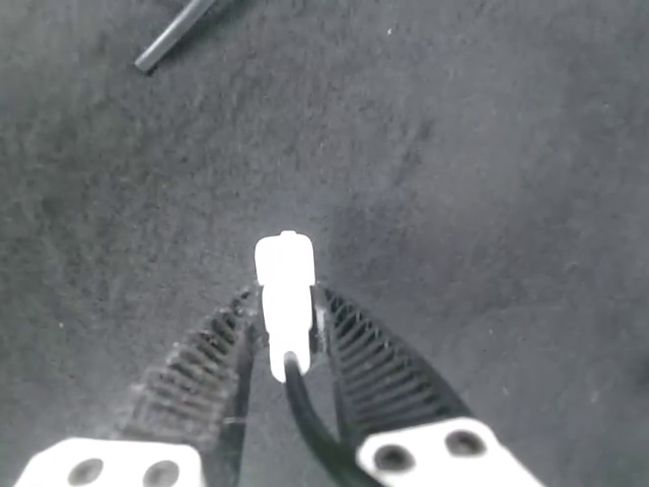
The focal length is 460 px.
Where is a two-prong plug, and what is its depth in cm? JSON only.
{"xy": [284, 268], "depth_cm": 12.2}
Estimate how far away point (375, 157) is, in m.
0.15
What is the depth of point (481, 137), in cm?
14.9
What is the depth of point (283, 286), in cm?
12.1
